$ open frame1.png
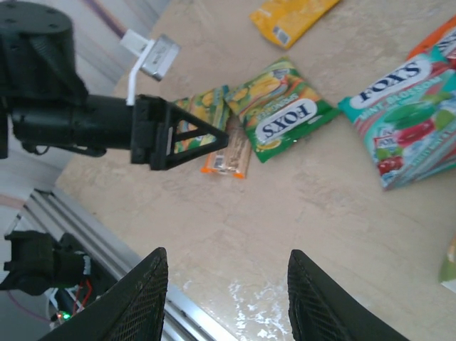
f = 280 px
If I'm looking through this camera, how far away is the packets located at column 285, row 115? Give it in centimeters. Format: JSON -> {"answer_cm": 42.9}
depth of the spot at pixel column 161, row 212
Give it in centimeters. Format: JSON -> {"answer_cm": 50.5}
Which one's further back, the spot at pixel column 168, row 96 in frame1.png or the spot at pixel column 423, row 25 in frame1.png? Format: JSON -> {"answer": "spot at pixel column 168, row 96 in frame1.png"}
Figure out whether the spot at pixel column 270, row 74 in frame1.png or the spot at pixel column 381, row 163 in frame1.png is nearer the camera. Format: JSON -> {"answer": "spot at pixel column 381, row 163 in frame1.png"}
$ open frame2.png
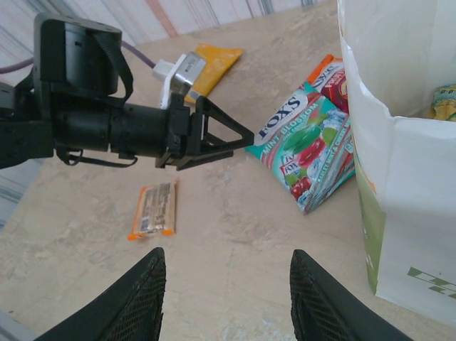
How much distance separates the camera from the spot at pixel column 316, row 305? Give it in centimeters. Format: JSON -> {"answer_cm": 7.4}
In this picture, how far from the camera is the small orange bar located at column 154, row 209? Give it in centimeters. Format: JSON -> {"answer_cm": 44.5}
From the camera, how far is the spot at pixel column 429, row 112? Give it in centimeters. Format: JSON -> {"answer_cm": 28.4}
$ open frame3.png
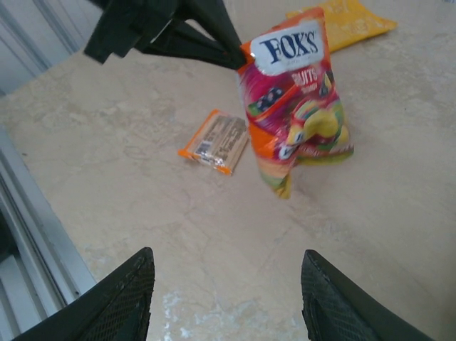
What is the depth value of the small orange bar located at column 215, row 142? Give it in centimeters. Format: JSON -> {"answer_cm": 38.0}
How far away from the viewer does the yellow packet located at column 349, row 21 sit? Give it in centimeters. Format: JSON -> {"answer_cm": 48.1}
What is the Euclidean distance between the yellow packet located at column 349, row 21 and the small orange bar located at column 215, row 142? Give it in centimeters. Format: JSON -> {"answer_cm": 33.1}
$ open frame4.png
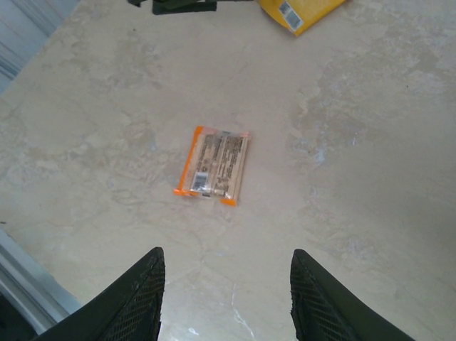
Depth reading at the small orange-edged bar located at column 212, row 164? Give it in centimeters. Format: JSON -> {"answer_cm": 34.6}
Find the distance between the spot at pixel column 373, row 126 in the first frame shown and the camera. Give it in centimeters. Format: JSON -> {"answer_cm": 35.7}
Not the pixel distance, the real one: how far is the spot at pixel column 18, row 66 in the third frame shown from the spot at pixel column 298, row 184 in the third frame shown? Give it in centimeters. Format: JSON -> {"answer_cm": 64.2}
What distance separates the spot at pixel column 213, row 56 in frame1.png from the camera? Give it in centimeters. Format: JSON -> {"answer_cm": 59.8}
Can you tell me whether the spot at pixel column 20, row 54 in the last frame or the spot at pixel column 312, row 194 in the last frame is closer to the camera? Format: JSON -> {"answer": "spot at pixel column 312, row 194 in the last frame"}
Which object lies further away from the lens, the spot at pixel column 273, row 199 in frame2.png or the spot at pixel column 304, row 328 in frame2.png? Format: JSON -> {"answer": "spot at pixel column 273, row 199 in frame2.png"}
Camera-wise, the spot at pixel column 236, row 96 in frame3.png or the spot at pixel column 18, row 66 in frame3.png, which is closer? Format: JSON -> {"answer": "spot at pixel column 236, row 96 in frame3.png"}
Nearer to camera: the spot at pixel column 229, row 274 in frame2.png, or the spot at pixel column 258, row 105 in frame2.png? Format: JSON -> {"answer": "spot at pixel column 229, row 274 in frame2.png"}
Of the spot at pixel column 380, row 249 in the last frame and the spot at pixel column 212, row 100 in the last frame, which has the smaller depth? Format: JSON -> {"answer": "spot at pixel column 380, row 249 in the last frame"}
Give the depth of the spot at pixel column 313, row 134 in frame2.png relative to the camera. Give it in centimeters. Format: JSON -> {"answer_cm": 35.3}
